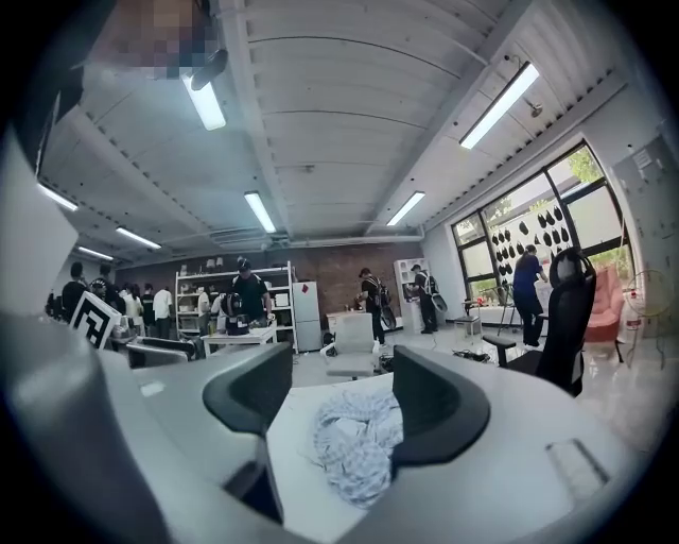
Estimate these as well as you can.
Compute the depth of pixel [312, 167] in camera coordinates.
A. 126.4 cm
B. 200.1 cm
B
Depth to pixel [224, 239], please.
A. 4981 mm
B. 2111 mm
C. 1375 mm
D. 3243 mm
D
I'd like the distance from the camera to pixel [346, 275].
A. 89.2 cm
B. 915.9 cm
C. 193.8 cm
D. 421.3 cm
D
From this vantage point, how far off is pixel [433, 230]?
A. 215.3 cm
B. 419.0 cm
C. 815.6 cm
B
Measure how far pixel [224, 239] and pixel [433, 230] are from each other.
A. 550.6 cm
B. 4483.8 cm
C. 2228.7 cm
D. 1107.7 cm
A
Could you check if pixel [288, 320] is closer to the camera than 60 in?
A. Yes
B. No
B
